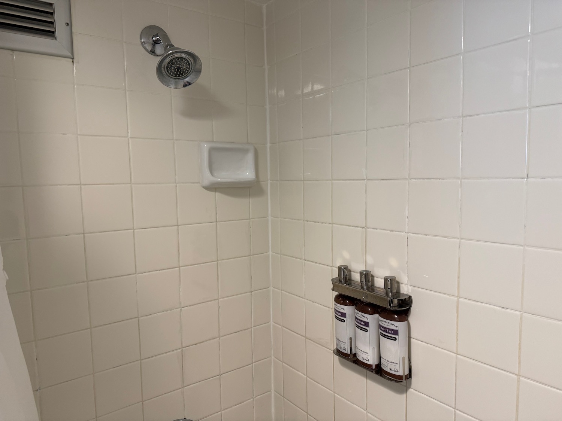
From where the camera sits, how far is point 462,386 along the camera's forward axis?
2.99 feet

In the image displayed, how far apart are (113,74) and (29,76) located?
230 mm

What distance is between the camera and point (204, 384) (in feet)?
4.55

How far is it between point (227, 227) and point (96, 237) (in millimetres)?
463

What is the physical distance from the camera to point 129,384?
1228 mm

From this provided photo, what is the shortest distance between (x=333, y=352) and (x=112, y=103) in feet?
3.64

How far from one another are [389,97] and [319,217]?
0.47 metres

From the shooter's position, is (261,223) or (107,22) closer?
(107,22)

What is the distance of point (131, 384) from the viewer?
4.04ft

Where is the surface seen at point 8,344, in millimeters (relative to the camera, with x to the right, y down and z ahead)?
(-538, 264, 714)

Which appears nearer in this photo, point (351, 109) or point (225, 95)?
point (351, 109)

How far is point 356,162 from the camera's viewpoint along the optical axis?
1137mm

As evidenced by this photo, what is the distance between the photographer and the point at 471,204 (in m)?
0.86

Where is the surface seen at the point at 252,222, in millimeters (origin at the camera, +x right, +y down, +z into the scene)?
(-116, 48, 1486)

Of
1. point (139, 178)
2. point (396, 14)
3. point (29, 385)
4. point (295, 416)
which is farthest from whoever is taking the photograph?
point (295, 416)

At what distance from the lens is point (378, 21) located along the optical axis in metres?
1.04

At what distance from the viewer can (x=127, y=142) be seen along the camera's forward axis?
1194mm

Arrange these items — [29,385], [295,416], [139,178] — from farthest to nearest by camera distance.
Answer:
[295,416], [139,178], [29,385]

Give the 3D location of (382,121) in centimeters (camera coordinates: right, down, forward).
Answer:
(30, -26, 105)

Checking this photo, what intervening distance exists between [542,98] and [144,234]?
1.16 metres

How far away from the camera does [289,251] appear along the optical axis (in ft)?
4.75

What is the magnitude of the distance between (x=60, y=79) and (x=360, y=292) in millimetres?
1090

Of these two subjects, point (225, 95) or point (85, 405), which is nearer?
point (85, 405)
